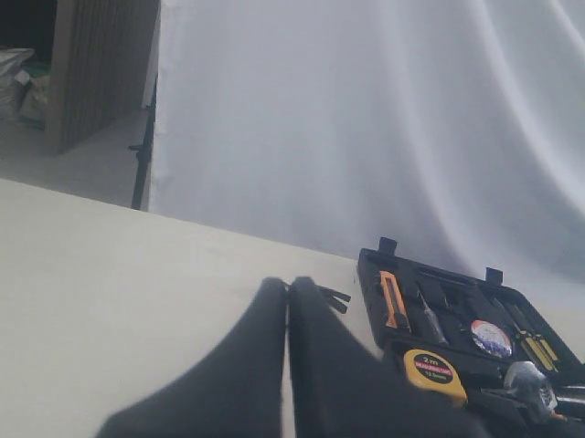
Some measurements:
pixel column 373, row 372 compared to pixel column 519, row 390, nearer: pixel column 373, row 372
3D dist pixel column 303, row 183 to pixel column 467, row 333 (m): 0.334
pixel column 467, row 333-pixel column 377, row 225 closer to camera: pixel column 467, row 333
